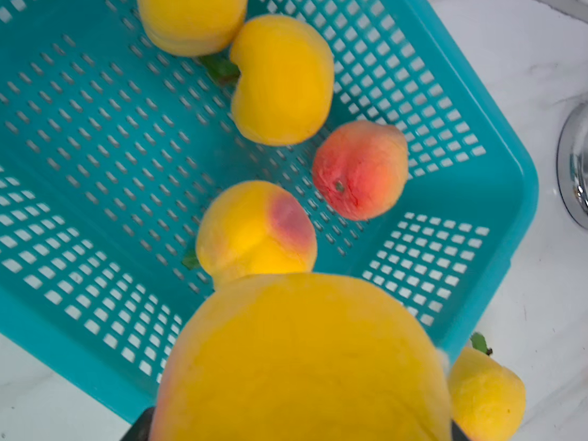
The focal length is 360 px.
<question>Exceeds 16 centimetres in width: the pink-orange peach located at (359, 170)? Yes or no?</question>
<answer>No.</answer>
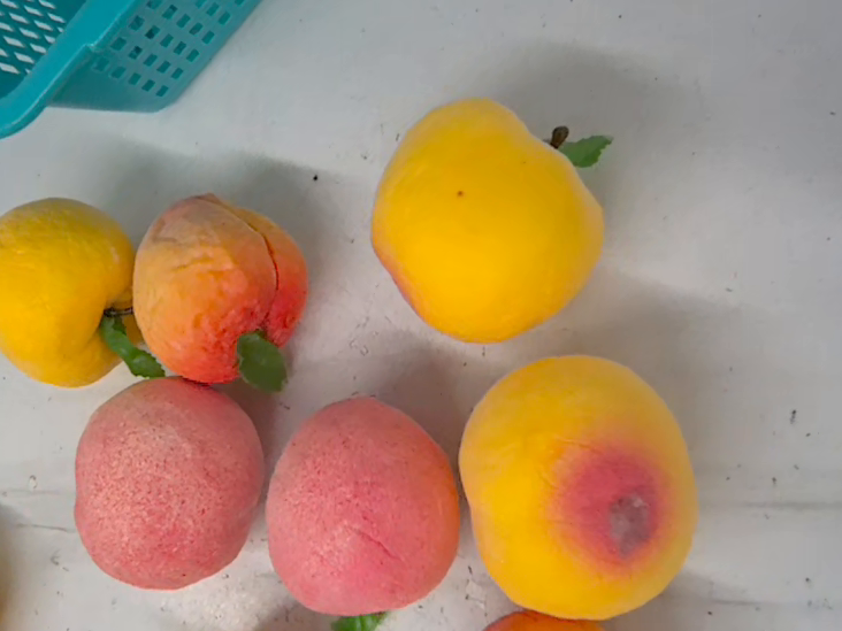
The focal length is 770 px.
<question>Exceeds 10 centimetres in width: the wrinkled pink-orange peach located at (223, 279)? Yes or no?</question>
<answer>No.</answer>
